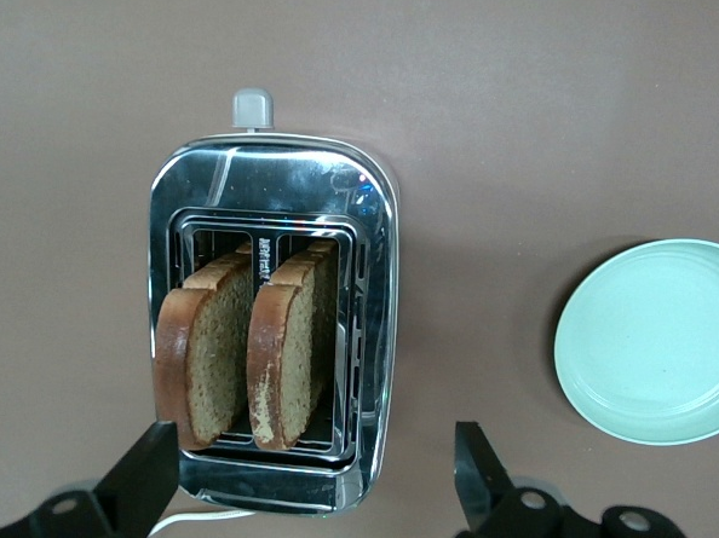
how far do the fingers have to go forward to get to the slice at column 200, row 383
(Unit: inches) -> 3.7 inches
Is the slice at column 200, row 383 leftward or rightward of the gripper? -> left
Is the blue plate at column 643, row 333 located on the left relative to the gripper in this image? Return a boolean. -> false
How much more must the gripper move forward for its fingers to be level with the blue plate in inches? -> 10.6 inches
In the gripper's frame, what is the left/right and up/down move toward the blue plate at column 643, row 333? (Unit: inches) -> 11.3 inches right; 1.4 inches down
